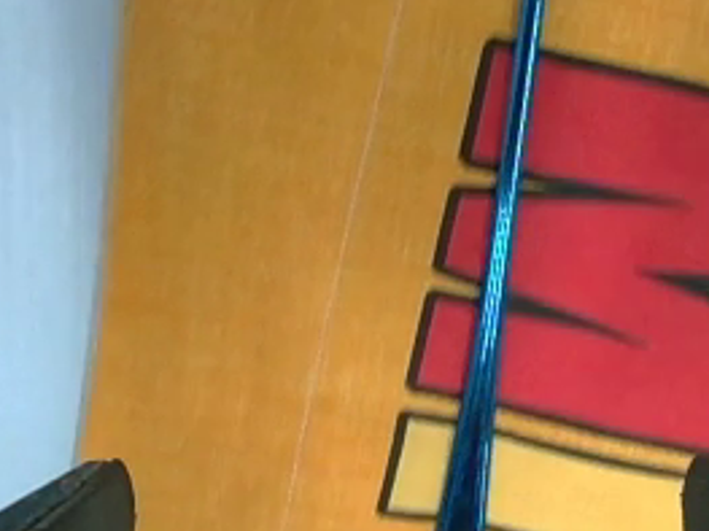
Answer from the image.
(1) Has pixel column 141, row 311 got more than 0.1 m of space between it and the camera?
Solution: yes
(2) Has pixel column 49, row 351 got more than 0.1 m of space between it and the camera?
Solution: yes
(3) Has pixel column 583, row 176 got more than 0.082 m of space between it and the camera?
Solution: yes
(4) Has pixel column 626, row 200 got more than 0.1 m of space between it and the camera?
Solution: yes
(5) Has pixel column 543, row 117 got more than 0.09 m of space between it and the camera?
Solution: yes
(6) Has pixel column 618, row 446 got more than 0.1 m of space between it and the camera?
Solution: yes
